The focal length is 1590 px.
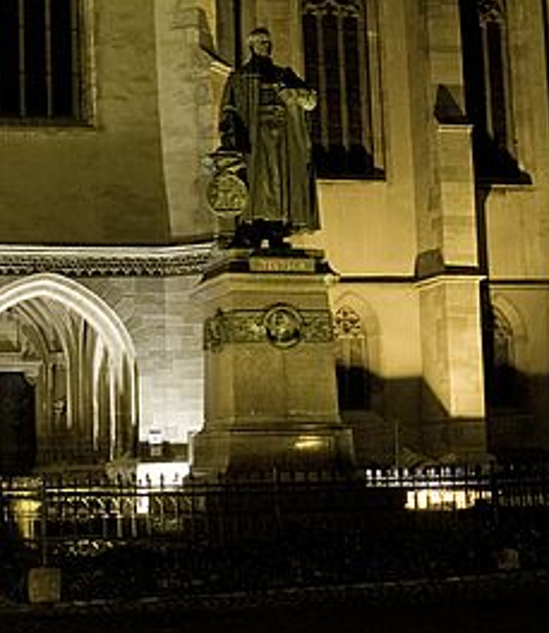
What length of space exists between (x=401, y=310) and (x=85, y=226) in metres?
6.82

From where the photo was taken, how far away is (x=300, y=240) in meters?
28.6

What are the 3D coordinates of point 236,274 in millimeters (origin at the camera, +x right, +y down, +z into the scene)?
(-432, -473, 17883)

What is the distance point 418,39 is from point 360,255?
456 cm

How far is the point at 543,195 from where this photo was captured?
33.1 metres

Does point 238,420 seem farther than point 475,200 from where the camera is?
No

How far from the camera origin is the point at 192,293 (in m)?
28.6

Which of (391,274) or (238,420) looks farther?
(391,274)

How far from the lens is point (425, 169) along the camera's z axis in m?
31.8

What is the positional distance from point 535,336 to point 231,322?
16.0m

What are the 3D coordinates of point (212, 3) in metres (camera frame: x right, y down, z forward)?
(-1.17, -5.90, 29.82)

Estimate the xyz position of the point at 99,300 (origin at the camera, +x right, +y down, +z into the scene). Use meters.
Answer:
(-3.15, -0.28, 28.58)

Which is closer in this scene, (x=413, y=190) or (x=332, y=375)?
(x=332, y=375)

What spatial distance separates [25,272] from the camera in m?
28.3

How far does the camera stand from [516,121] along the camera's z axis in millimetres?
33571

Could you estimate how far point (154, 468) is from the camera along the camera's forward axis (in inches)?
1080

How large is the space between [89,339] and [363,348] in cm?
541

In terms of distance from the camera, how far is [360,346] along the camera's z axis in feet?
104

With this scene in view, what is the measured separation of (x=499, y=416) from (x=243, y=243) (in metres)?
15.0

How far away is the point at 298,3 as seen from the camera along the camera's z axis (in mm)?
31842

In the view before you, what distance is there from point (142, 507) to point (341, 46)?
14788 millimetres
